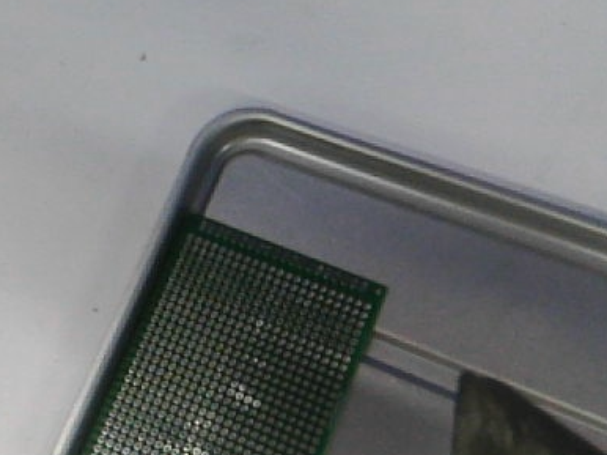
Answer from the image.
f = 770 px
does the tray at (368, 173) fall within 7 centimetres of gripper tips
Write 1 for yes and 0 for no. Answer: 0
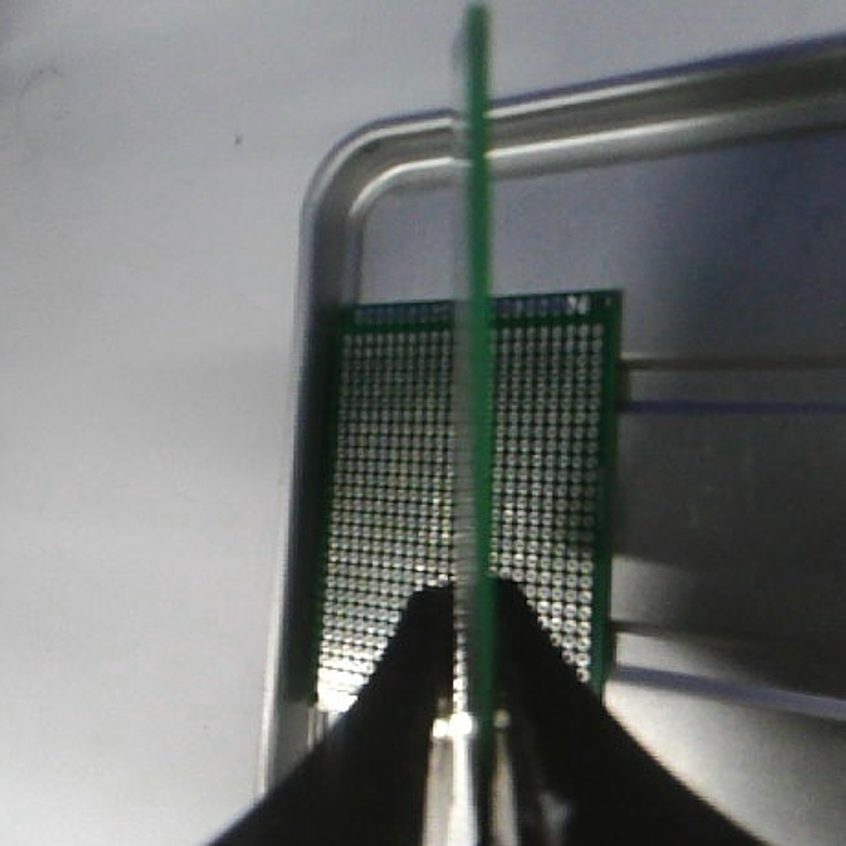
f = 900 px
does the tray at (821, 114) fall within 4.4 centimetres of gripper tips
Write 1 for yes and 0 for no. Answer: 0
